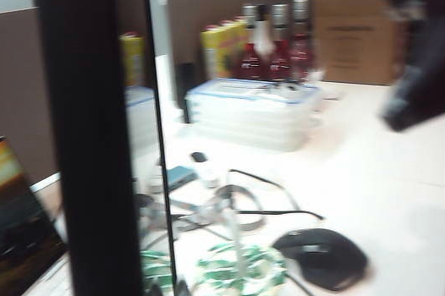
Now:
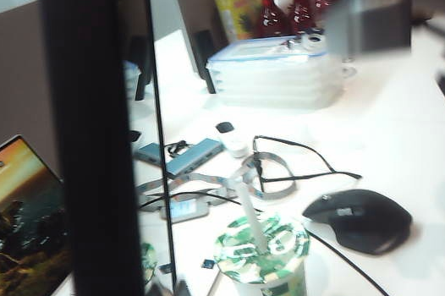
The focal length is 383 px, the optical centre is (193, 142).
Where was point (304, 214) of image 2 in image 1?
[272, 247]
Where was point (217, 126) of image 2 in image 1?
[191, 155]
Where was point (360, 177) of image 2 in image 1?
[323, 218]
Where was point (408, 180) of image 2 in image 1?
[366, 226]
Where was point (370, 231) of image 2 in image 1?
[333, 269]
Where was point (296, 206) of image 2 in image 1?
[263, 239]
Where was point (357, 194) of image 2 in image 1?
[323, 233]
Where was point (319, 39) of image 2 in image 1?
[294, 88]
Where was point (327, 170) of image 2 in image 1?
[294, 208]
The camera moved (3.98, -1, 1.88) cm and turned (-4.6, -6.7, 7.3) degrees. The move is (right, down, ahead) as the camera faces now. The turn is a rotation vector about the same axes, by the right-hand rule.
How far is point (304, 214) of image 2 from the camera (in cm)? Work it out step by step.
In image 1: (272, 247)
Lens distortion: small
Without the rotation = (272, 247) rotated by (4.6, 6.7, -7.3) degrees = (329, 204)
Shift in x = 329 - 304 = 25 px
Pixels from centre = 329 - 193 = 136 px
Depth = (focal length × move right - pixels from centre × move ahead) / shift = (383 × 3.98 - 136 × 1.88) / 25 = (1524.34 - 255.68) / 25 = 1268.66 / 25 = 50.7 cm
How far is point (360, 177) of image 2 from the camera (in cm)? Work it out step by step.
In image 1: (323, 218)
Lens distortion: small
Without the rotation = (323, 218) rotated by (4.6, 6.7, -7.3) degrees = (381, 169)
Shift in x = 381 - 360 = 21 px
Pixels from centre = 381 - 193 = 188 px
Depth = (focal length × move right - pixels from centre × move ahead) / shift = (383 × 3.98 - 188 × 1.88) / 21 = (1524.34 - 353.44) / 21 = 1170.9 / 21 = 55.8 cm
